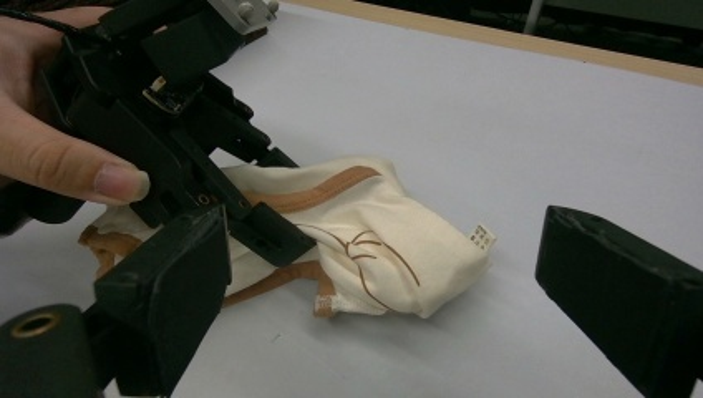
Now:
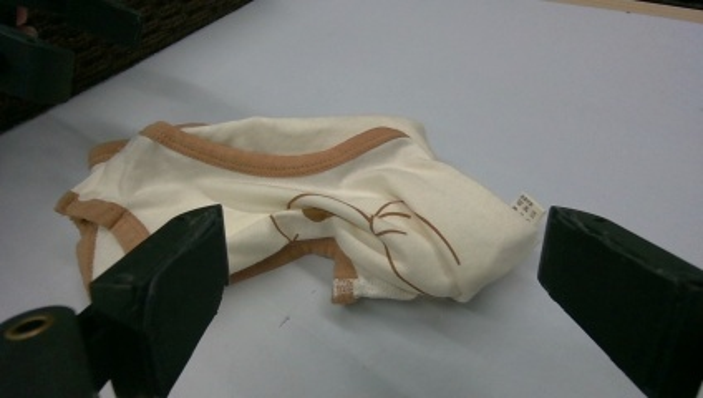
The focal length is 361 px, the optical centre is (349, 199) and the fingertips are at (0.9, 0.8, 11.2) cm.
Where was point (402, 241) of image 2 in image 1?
[372, 264]
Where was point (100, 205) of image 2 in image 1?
[117, 237]
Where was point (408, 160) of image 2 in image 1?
[380, 196]
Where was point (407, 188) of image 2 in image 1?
[377, 220]
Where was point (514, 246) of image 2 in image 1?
[467, 269]
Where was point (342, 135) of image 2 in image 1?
[322, 176]
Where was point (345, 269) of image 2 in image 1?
[326, 287]
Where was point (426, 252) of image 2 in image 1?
[392, 274]
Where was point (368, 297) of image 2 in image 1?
[345, 312]
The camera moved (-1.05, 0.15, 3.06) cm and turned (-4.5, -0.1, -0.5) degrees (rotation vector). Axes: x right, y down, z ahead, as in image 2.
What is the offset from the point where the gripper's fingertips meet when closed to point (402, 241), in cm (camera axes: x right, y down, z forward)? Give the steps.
In image 1: (372, 264)
Lens distortion: small
Corrected for the turn = (372, 264) rotated by (4.5, 0.1, 0.5) degrees = (372, 235)
Disparity in x = 372 - 402 = -30 px
Pixels from centre = 372 - 349 = 23 px
Depth = (focal length * move right - pixels from centre * move ahead) / disparity = (361 * (-1.05) - 23 * 3.06) / (-30) = (-379.05 - 70.38) / (-30) = -449.43 / (-30) = 15.0 cm
Right of the camera = (x - centre x) * depth / focal length = (402 - 349) * 15.0 / 361 = 2.2 cm
Down from the camera = (y - centre y) * depth / focal length = (241 - 199) * 15.0 / 361 = 1.7 cm
Offset = (right, down, depth) - fingertips = (2.2, 1.7, 15.0) - (0.9, 0.8, 11.2) = (1.3, 0.9, 3.8) cm
Between the fingers? no
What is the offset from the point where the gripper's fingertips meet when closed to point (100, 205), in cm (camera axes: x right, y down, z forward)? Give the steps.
In image 1: (117, 237)
Lens distortion: small
Corrected for the turn = (117, 237) rotated by (4.5, 0.1, 0.5) degrees = (119, 206)
Disparity in x = 119 - 100 = 19 px
Pixels from centre = 119 - 349 = -230 px
Depth = (focal length * move right - pixels from centre * move ahead) / disparity = (361 * (-1.05) - (-230) * 3.06) / 19 = (-379.05 - (-703.8)) / 19 = 324.75 / 19 = 17.1 cm
Right of the camera = (x - centre x) * depth / focal length = (100 - 349) * 17.1 / 361 = -11.8 cm
Down from the camera = (y - centre y) * depth / focal length = (205 - 199) * 17.1 / 361 = 0.3 cm
Offset = (right, down, depth) - fingertips = (-11.8, 0.3, 17.1) - (0.9, 0.8, 11.2) = (-12.7, -0.5, 5.9) cm
Between the fingers? no
